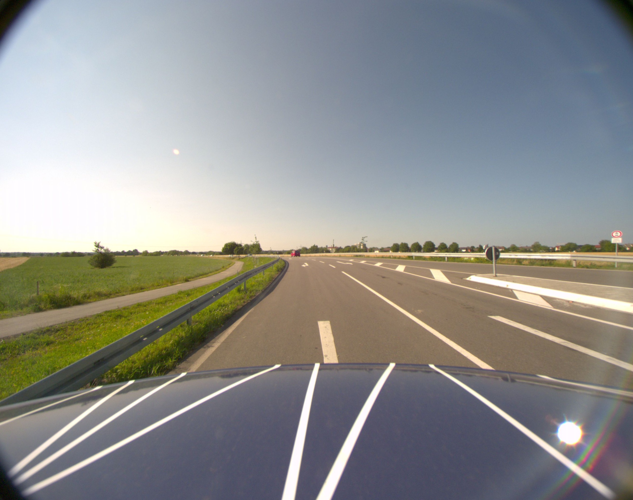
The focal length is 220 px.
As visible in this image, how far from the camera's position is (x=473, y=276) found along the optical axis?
11.0 meters

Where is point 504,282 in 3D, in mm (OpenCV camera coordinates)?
(7102, 1124, 8434)

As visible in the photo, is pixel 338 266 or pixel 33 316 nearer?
pixel 33 316

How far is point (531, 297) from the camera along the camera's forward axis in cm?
665

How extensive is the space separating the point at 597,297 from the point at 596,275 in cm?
668

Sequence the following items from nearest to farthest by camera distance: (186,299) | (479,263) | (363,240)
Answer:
(186,299), (479,263), (363,240)

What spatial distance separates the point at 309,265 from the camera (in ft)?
70.4

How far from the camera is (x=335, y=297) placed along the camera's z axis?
763 cm

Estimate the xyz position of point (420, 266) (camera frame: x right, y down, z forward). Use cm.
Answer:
(767, 106, 1654)

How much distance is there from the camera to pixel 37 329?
715 centimetres

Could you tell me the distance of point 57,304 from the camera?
1053 centimetres

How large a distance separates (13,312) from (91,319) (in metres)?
5.37

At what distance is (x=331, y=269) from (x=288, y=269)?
382 centimetres

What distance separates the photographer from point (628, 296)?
228 inches

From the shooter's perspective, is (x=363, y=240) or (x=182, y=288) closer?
(x=182, y=288)

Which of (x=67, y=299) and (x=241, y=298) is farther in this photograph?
(x=67, y=299)

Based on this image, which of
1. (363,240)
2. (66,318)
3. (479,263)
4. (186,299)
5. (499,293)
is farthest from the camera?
(363,240)

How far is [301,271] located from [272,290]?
6.91 m

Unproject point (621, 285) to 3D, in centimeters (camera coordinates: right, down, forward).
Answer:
(1072, 115, 783)

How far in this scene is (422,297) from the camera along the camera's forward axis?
7.35 m

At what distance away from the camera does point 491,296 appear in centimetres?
681

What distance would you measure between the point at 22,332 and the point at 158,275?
2076 cm

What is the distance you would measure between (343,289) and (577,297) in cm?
661
